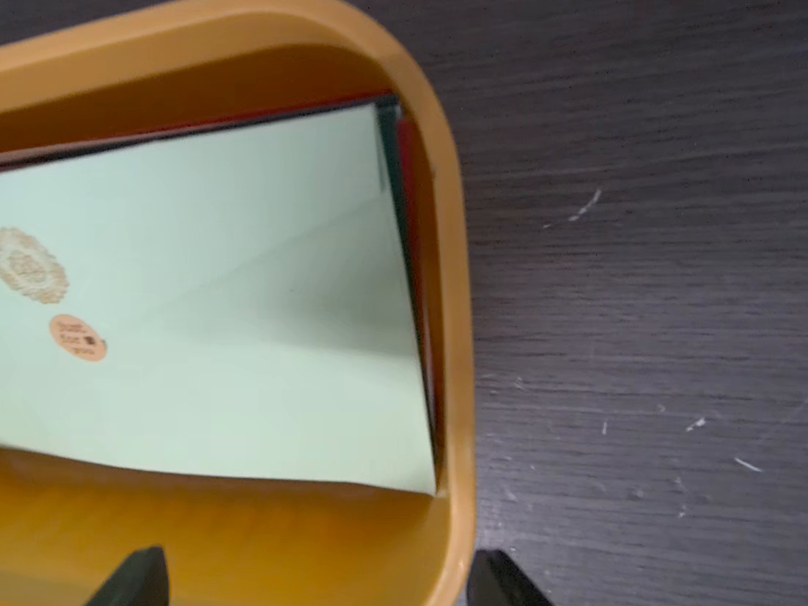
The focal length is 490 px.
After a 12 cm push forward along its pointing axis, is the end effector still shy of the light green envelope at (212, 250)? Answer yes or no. No.
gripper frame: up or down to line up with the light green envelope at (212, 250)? Up.
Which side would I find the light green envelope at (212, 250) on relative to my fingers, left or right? Left.
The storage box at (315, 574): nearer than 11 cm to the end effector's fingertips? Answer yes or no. Yes.
